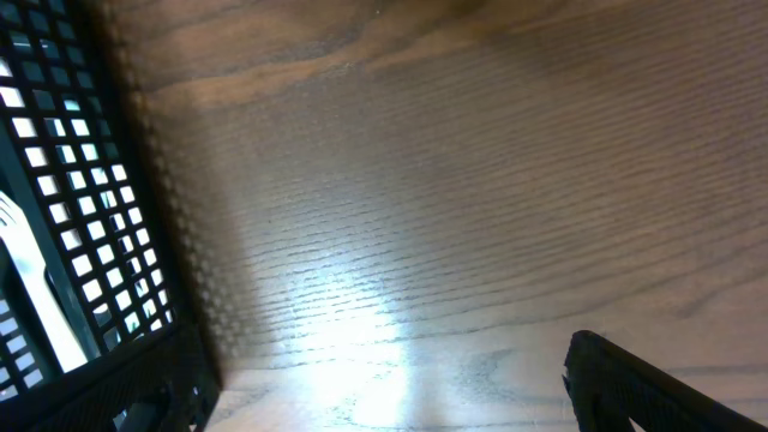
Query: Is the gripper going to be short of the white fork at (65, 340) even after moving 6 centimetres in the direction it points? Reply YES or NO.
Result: YES.
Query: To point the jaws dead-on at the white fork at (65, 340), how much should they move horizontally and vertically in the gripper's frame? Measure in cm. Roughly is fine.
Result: left: 21; down: 11
